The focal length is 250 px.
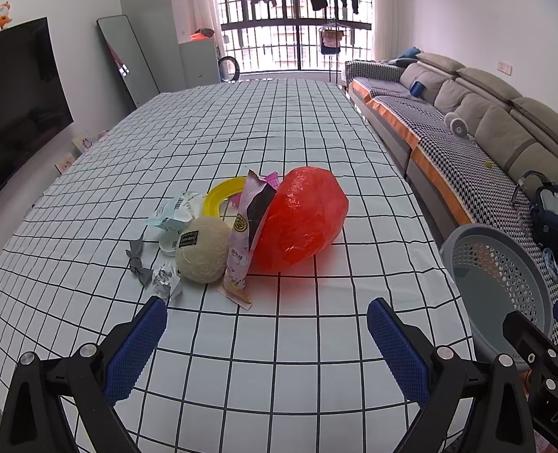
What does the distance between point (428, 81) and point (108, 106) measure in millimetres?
2850

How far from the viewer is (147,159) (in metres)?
0.48

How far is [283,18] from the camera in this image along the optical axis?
278.6cm

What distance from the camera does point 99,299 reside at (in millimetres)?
239

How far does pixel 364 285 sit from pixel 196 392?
19.7cm

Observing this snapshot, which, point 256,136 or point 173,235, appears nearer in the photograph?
point 173,235

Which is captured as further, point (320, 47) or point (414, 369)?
point (320, 47)

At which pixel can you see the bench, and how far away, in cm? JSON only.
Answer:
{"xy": [308, 364], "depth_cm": 19.5}

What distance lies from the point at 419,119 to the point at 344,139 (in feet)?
4.31

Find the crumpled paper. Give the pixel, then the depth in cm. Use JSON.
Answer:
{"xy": [166, 280], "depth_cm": 23.0}

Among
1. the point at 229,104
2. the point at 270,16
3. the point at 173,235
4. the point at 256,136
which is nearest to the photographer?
the point at 173,235

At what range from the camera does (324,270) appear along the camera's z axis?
26.7 centimetres

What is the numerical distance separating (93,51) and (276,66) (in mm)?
2870

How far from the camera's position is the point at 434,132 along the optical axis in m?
1.21

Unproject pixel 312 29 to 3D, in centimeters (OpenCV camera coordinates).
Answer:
(54.9, -301.6, 293.4)

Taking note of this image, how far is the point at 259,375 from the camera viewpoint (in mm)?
188

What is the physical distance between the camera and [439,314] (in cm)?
21.0

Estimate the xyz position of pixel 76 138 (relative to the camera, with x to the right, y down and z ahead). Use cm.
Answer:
(-134.7, -60.2, 118.6)

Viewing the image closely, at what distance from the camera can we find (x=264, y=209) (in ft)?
0.66
